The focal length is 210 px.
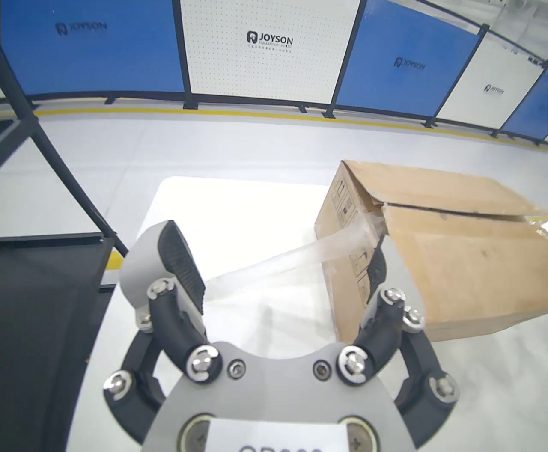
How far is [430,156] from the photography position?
197.5cm

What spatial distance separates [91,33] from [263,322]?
8.233ft

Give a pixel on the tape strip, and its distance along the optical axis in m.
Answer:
(277, 263), 0.273 m

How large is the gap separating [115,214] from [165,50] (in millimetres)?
1496

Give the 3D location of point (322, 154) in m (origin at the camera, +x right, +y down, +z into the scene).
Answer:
(0.394, -0.622, 1.766)

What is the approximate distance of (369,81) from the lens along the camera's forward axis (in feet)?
6.651

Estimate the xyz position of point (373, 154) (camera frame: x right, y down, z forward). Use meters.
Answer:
(0.889, -0.664, 1.861)

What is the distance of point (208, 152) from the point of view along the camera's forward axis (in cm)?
161.8

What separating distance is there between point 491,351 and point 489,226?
0.247 metres

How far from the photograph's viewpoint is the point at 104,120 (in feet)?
5.712

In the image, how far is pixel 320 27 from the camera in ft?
5.385

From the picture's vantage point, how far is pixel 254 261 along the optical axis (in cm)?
37.3

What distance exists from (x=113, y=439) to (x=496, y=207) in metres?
0.577

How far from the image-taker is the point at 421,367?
0.222 feet

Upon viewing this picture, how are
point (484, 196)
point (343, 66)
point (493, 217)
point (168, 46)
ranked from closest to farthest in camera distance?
point (493, 217), point (484, 196), point (168, 46), point (343, 66)

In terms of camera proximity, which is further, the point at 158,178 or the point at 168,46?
the point at 168,46

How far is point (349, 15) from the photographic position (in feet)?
5.196

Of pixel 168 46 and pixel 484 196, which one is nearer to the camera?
pixel 484 196
